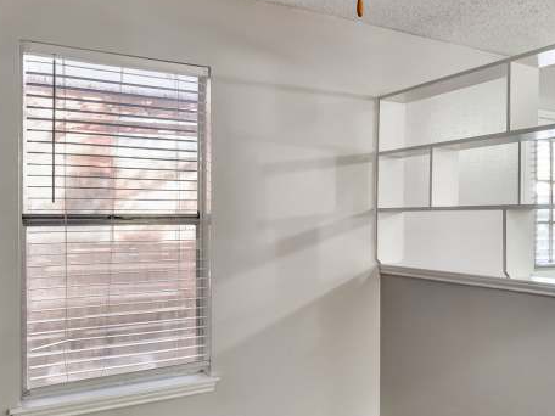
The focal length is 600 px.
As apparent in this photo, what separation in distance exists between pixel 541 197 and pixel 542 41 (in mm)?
1245

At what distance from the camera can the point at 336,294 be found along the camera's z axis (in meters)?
3.30

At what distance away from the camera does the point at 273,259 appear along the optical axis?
10.3 feet

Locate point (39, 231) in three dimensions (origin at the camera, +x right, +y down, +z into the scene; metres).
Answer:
(-0.96, 0.10, 2.75)

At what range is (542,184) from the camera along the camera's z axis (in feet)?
14.1

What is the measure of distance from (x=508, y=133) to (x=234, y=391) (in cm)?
181

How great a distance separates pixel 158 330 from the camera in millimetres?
2958

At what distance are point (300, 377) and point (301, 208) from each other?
90 cm

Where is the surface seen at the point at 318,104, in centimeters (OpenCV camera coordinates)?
(23, -56, 324)

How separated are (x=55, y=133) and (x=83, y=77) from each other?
274 mm

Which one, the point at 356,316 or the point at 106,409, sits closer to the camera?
the point at 106,409

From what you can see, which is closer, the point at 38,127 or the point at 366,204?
the point at 38,127

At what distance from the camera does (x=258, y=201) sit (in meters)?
3.09

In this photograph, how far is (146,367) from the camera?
9.61ft

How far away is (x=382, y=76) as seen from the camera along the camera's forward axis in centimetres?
344

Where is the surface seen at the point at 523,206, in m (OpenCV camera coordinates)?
(1.06, -0.01, 2.42)

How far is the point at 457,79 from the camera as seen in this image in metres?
2.88

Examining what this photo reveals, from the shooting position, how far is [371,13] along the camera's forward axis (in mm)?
3227

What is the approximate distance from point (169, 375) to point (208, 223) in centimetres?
75

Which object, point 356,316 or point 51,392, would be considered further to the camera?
point 356,316

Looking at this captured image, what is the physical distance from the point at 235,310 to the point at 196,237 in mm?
405
